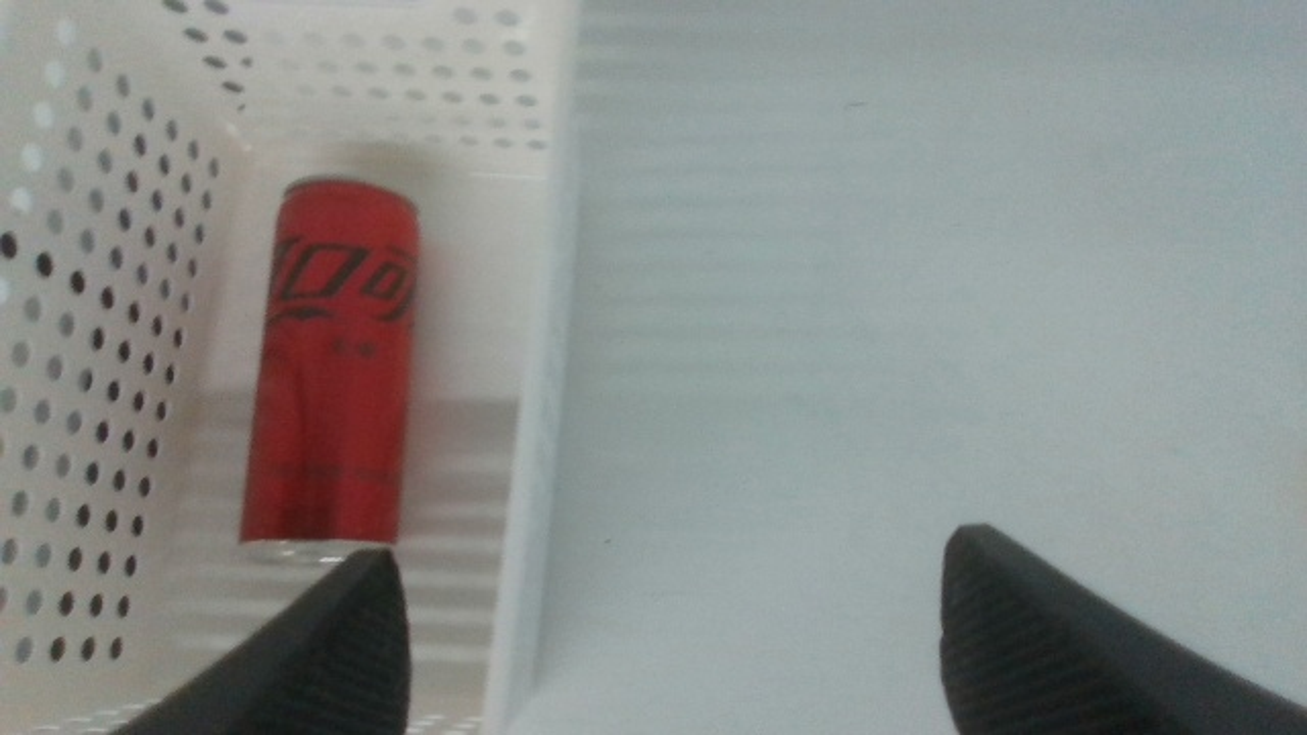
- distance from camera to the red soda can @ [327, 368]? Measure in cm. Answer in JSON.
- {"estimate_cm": 33.3}
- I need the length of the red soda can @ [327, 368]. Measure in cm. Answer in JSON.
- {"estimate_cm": 13.1}
